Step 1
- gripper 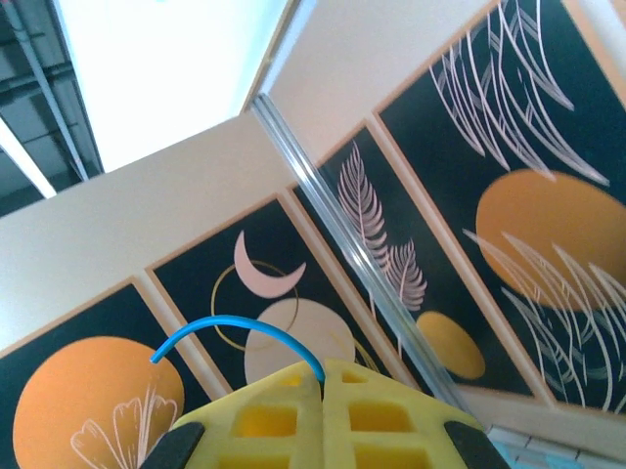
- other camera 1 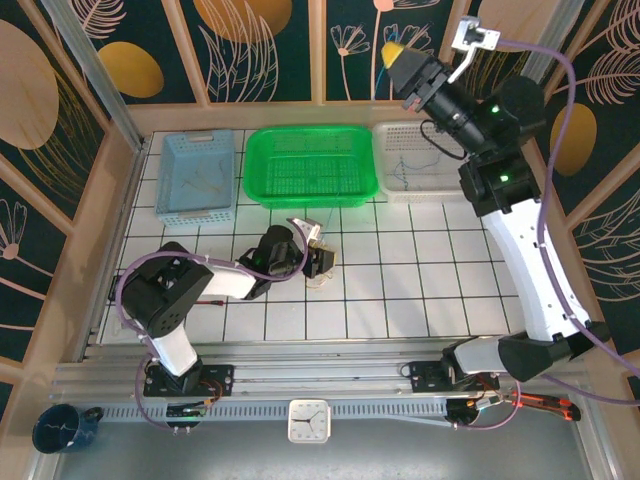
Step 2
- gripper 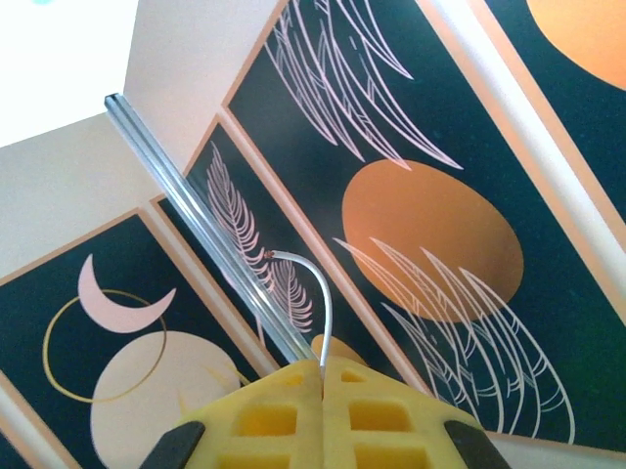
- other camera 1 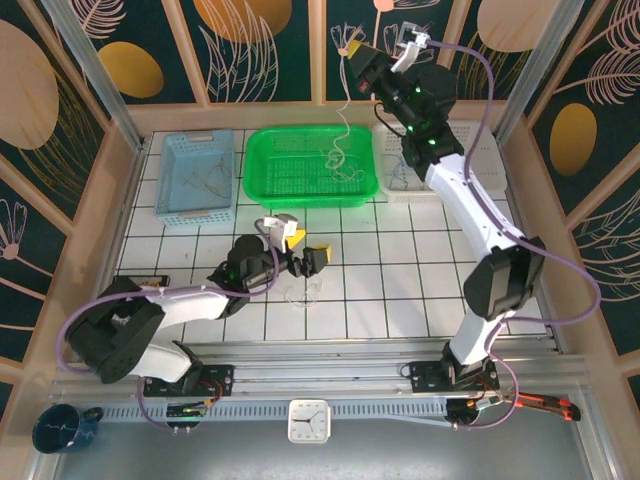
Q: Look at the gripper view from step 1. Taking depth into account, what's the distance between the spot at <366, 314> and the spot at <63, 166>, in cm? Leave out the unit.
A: 370.5
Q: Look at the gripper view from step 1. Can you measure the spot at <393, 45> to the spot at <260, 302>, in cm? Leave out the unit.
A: 54.3
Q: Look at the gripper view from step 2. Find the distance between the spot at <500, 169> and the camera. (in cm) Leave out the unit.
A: 34.8
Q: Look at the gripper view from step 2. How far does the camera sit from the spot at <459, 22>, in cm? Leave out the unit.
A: 30.7
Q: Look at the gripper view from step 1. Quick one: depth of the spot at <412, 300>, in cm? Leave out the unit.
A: 87.7
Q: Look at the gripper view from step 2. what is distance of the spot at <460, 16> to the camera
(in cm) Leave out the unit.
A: 30.4
